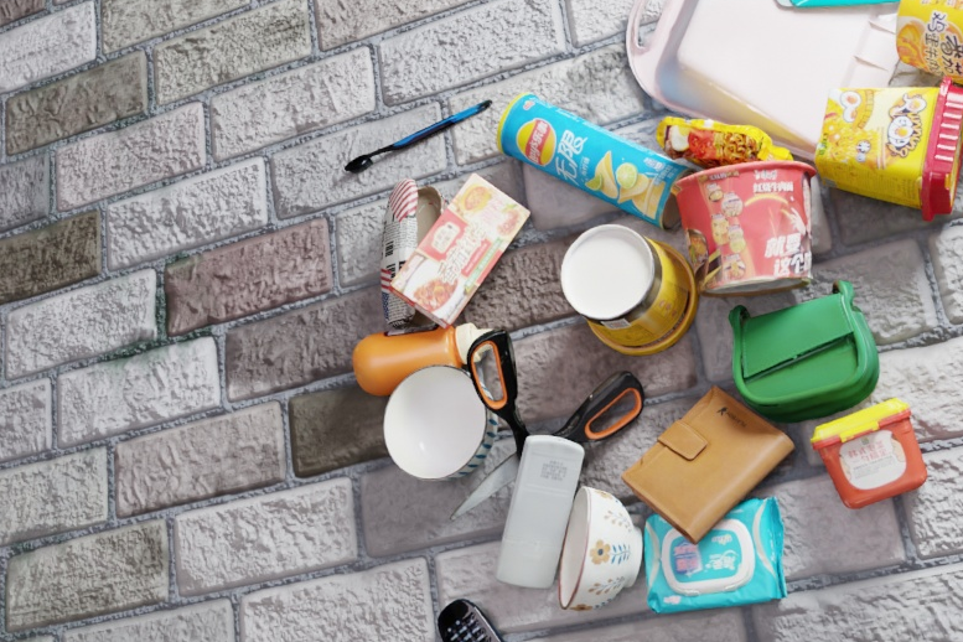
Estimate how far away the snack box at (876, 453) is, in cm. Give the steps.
Edge pixels: (813, 449), (911, 411)
Physical size parallel to the image plane: about 9.3 cm
Size in the image = sqrt((911 - 813)^2 + (449 - 411)^2) = 105 px
Focal length: about 1140 px
Depth = focal length * physical size / size in the image = 1140 * 9.3 / 105 = 101.0 cm
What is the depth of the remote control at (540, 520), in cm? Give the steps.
Edge pixels: (556, 435), (521, 587)
Physical size parallel to the image plane: about 15.0 cm
Size in the image = sqrt((556 - 521)^2 + (587 - 435)^2) = 156 px
Depth = focal length * physical size / size in the image = 1140 * 15.0 / 156 = 109.6 cm
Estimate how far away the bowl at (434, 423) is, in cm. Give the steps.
Edge pixels: (383, 423), (498, 423)
Physical size parallel to the image plane: about 11.7 cm
Size in the image = 498 - 383 = 115 px
Depth = focal length * physical size / size in the image = 1140 * 11.7 / 115 = 116.0 cm
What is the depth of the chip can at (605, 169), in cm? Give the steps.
Edge pixels: (498, 122), (677, 205)
Physical size parallel to the image plane: about 20.4 cm
Size in the image = sqrt((677 - 498)^2 + (205 - 122)^2) = 197 px
Depth = focal length * physical size / size in the image = 1140 * 20.4 / 197 = 118.1 cm
